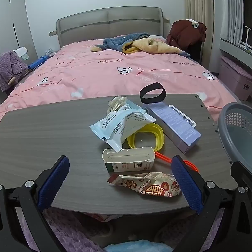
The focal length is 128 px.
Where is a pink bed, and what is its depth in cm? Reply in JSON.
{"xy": [109, 71], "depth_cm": 66.0}
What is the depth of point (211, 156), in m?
0.214
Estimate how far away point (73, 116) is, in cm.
32.9
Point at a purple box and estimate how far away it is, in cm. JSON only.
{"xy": [177, 126], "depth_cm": 23.7}
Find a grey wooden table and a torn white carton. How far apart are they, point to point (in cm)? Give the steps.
Grey wooden table: pixel (37, 133), depth ≈ 30.2 cm
Torn white carton: pixel (129, 159), depth ≈ 19.6 cm
Difference in the image plane ≈ 24.8 cm
Depth difference = 30.2 - 19.6 = 10.6 cm
Distance = sqrt(difference in the image plane^2 + depth difference^2) = sqrt(24.8^2 + 10.6^2) = 27.0 cm
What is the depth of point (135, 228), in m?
0.553
